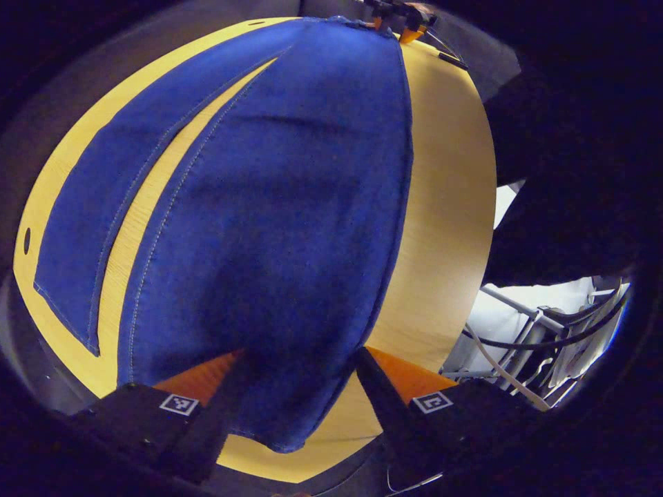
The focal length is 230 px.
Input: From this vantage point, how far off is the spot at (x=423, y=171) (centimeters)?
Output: 16 cm.
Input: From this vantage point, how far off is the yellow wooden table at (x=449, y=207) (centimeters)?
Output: 16 cm.
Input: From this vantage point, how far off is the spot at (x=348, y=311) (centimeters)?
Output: 14 cm.
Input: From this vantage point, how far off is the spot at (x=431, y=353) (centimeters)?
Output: 14 cm.
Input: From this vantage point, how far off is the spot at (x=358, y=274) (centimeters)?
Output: 14 cm.
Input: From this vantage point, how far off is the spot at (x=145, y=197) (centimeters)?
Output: 14 cm.
